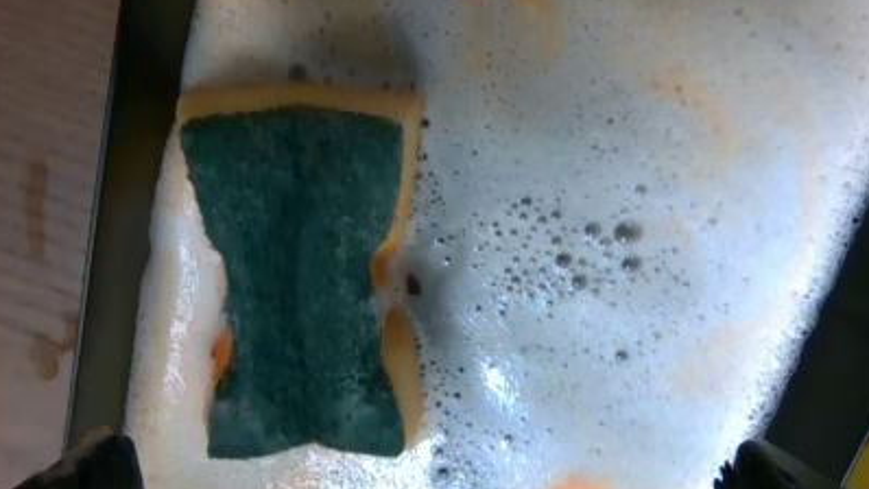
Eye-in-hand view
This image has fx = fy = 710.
Would pulling the foamy pan located at (715, 92) to the right bring it closer to the centre of the photo?
No.

Is less or more of the sponge located at (302, 276) found on the photo's left half than on its right half?
More.

